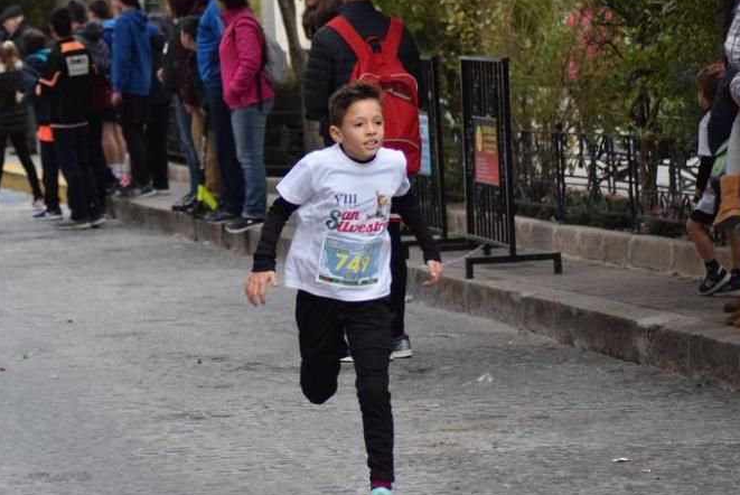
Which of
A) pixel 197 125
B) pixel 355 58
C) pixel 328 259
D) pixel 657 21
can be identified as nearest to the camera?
pixel 328 259

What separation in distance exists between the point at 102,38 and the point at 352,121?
12556mm

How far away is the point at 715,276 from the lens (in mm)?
11820

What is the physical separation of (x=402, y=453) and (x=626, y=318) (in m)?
2.59

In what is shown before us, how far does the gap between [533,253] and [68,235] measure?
5988 mm

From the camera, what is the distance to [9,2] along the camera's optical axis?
39.4m

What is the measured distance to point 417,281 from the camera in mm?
13589

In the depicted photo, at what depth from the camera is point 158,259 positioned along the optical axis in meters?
16.3

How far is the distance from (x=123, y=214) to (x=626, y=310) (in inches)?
366

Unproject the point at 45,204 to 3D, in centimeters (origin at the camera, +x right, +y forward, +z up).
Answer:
(-282, 2035, 37)

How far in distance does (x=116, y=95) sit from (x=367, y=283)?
11.5m

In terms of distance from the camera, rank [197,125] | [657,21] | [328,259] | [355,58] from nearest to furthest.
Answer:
[328,259], [355,58], [657,21], [197,125]

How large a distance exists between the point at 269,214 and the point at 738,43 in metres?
2.06

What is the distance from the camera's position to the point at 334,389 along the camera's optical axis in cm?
762

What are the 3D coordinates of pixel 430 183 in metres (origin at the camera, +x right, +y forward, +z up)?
(0.37, 14.25, 0.39)

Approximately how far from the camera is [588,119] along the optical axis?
51.5ft

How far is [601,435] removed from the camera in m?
8.66

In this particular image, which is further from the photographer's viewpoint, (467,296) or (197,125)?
(197,125)

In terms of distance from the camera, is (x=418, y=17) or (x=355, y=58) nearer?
(x=355, y=58)

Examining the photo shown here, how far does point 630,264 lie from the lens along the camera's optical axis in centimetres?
1346

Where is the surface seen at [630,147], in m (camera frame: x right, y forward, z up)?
(1.53, 13.82, 0.59)

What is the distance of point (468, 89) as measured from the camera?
13317 mm

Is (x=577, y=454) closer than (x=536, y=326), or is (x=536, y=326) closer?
(x=577, y=454)
